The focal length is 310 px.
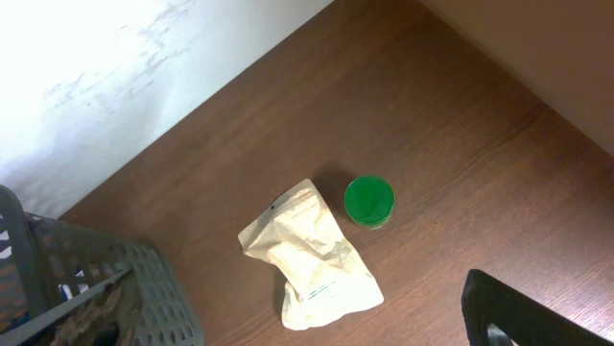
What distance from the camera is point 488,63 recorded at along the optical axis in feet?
1.688

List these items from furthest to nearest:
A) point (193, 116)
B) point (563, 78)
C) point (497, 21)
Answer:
point (193, 116) > point (497, 21) > point (563, 78)

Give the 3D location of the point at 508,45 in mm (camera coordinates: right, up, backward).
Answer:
(318, 196, -479)

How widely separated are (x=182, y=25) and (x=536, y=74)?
1.785 ft

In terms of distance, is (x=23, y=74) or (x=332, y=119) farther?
(x=332, y=119)

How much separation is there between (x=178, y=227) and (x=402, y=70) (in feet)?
1.599

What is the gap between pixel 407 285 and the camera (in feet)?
1.480

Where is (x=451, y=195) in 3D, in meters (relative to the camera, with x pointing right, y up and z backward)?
(0.223, -0.036, -0.471)

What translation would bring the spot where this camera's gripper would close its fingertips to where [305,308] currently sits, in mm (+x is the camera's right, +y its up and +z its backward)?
(2, -155, -340)

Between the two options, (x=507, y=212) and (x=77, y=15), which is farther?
(x=507, y=212)

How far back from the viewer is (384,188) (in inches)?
16.27

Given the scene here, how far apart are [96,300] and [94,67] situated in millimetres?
486

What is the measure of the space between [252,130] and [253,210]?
0.150 m

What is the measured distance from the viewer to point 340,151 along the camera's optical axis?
53.1 cm

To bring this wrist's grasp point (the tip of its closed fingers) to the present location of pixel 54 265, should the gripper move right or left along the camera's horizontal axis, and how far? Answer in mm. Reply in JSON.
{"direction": "left", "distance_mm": 250}

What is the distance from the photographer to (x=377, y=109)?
1.763 ft

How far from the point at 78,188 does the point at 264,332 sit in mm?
457

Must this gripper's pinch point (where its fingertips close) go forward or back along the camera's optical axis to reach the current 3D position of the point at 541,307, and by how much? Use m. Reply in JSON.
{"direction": "back", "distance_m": 0.026}

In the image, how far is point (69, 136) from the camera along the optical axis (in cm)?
50.8

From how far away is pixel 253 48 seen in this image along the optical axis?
594mm

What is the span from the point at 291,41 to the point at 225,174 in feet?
0.958

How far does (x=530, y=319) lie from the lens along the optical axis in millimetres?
66

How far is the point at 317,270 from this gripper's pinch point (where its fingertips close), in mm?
363

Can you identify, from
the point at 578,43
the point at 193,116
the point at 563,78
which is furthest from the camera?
the point at 193,116

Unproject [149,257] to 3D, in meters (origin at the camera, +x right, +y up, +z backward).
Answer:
(-0.252, -0.138, -0.502)

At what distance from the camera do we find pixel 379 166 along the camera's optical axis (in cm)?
50.8

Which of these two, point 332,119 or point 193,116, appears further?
point 193,116
